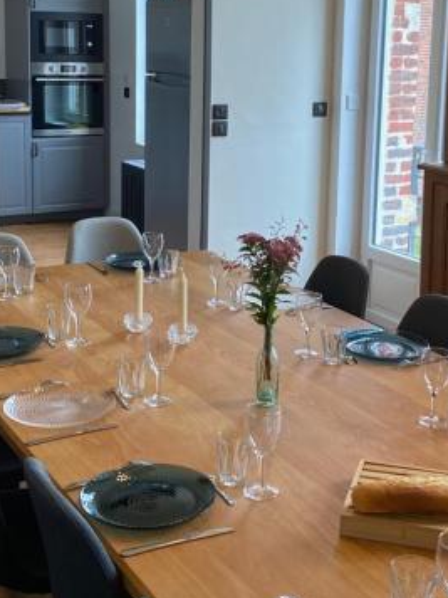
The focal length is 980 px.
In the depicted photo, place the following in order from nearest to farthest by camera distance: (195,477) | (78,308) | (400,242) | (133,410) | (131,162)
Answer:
(195,477) → (133,410) → (78,308) → (400,242) → (131,162)

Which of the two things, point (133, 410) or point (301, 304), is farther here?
point (301, 304)

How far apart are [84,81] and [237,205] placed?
123 inches

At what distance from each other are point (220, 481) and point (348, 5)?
3955mm

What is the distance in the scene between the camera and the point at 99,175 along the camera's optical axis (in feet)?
27.1

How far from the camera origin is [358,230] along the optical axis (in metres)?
5.74

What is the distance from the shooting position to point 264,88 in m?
5.36

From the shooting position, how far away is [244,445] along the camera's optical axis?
6.48 ft

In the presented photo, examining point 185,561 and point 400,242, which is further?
point 400,242

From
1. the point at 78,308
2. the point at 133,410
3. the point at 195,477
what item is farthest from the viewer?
the point at 78,308

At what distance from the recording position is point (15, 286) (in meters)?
3.21

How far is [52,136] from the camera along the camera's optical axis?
795cm

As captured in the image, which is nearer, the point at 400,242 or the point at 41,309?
the point at 41,309

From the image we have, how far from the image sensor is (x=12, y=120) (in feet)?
25.3

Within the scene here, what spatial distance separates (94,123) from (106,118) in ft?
0.35

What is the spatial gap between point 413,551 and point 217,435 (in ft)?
1.90

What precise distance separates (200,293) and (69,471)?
1345mm

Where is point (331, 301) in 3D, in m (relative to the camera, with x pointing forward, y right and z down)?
(3.61, 0.39, 0.01)

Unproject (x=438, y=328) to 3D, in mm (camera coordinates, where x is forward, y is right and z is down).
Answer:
(3097, 674, 90)

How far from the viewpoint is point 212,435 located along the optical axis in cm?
226

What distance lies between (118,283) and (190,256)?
20.9 inches

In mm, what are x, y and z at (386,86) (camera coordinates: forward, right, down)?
(5435, 920, -1196)

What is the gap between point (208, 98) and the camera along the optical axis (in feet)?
17.1
